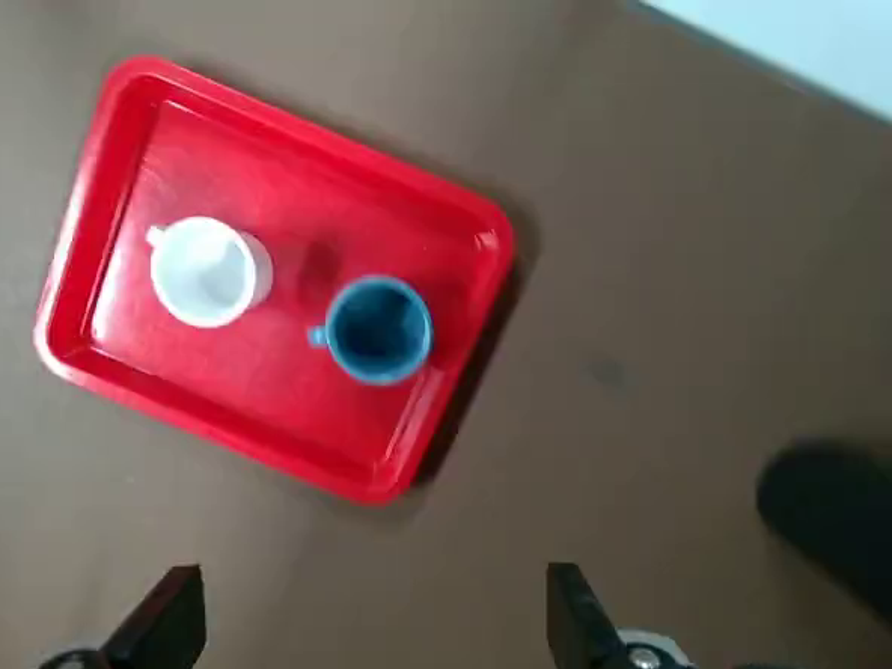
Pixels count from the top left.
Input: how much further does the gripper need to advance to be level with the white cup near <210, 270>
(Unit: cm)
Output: 31.4 cm in the pointing direction.
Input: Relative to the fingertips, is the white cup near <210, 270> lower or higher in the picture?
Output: The white cup near <210, 270> is higher in the picture.
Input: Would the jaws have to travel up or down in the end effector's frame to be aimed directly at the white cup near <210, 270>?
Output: It's up in the gripper's frame.
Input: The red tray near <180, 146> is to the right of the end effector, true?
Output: No.
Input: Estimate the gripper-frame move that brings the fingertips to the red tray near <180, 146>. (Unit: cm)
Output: Go 17.9 cm to the left, 19.2 cm up and 33.4 cm forward.
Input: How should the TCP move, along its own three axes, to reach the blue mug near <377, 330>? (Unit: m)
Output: Measured from the fingertips in the gripper frame, the blue mug near <377, 330> lies 0.021 m to the left, 0.044 m up and 0.333 m forward.
